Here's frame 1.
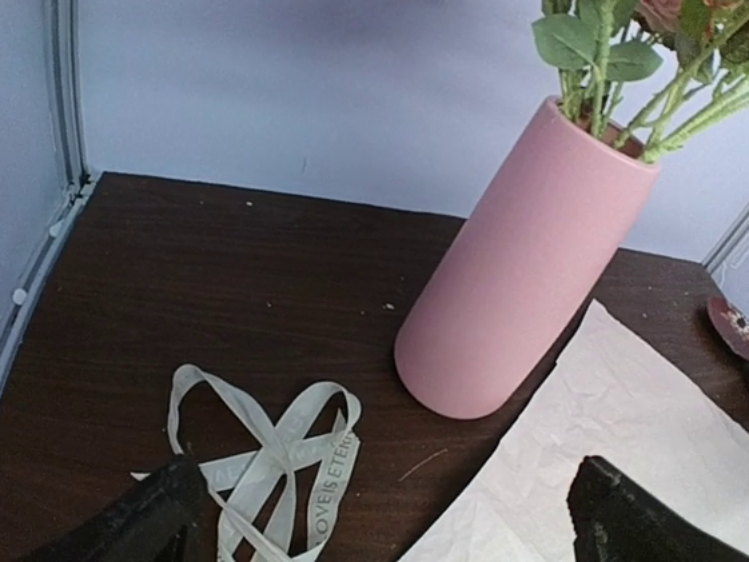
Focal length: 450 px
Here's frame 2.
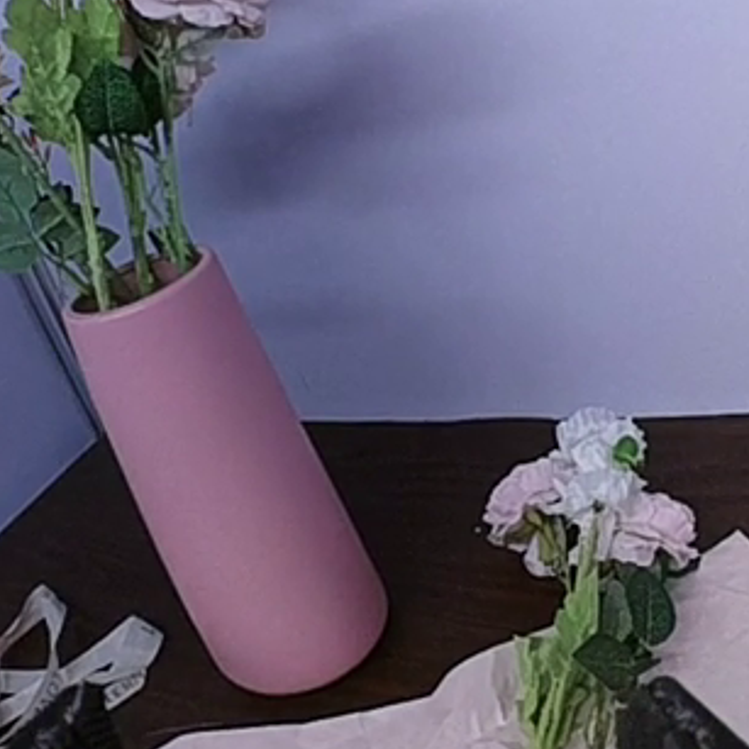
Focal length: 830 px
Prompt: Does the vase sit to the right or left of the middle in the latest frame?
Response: Left

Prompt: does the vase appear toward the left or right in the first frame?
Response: Right

